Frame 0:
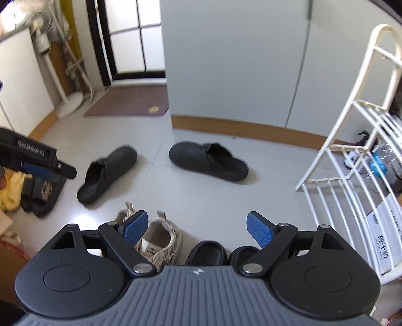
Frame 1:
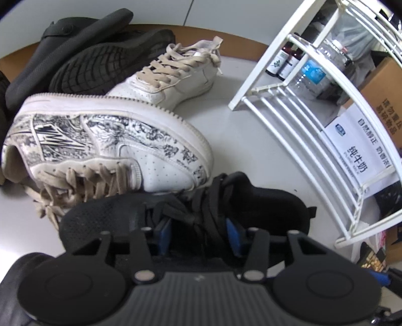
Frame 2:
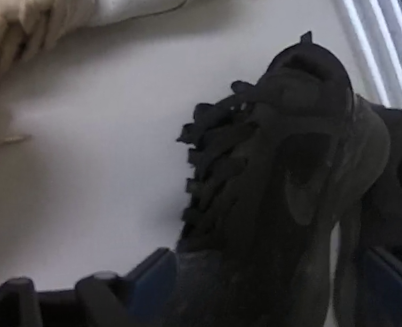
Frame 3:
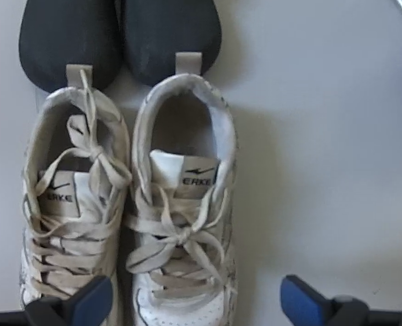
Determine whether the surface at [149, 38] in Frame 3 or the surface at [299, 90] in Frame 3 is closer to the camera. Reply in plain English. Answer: Comparing how far the surface at [149, 38] in Frame 3 and the surface at [299, 90] in Frame 3 are from the camera, the nearer is the surface at [149, 38] in Frame 3.
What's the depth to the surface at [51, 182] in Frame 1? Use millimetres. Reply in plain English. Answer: The depth of the surface at [51, 182] in Frame 1 is 135 millimetres.
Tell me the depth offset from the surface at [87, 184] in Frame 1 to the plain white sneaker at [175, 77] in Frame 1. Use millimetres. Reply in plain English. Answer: The distance from the camera to the plain white sneaker at [175, 77] in Frame 1 minus the distance to the surface at [87, 184] in Frame 1 comes out to 90 millimetres.
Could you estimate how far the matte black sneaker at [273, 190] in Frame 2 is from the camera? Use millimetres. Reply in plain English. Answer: In camera coordinates, the matte black sneaker at [273, 190] in Frame 2 has a depth of 198 millimetres.
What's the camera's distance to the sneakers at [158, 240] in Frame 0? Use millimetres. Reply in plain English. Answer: Along the camera's viewing axis, the sneakers at [158, 240] in Frame 0 is 448 millimetres out.
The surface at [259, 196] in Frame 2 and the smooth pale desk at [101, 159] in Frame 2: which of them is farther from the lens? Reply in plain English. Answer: Comparing how far the surface at [259, 196] in Frame 2 and the smooth pale desk at [101, 159] in Frame 2 are from the camera, the farther is the smooth pale desk at [101, 159] in Frame 2.
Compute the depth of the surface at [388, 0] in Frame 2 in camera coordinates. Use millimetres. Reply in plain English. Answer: The surface at [388, 0] in Frame 2 appears at a camera distance of 493 millimetres.
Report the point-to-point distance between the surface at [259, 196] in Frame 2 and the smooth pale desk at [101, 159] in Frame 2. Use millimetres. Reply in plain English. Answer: Taking depth into account, the surface at [259, 196] in Frame 2 and the smooth pale desk at [101, 159] in Frame 2 are 103 millimetres apart.
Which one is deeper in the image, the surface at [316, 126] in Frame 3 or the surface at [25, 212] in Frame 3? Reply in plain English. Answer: When the surface at [25, 212] in Frame 3 and the surface at [316, 126] in Frame 3 are compared by camera distance, the farther is the surface at [316, 126] in Frame 3.
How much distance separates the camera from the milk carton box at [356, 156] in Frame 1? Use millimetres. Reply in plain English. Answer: The estimated depth of the milk carton box at [356, 156] in Frame 1 from the camera is 413 millimetres.
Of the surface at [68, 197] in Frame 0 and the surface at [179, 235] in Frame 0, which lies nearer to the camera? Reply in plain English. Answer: Of the surface at [179, 235] in Frame 0 and the surface at [68, 197] in Frame 0, the one nearer the lens is the surface at [179, 235] in Frame 0.
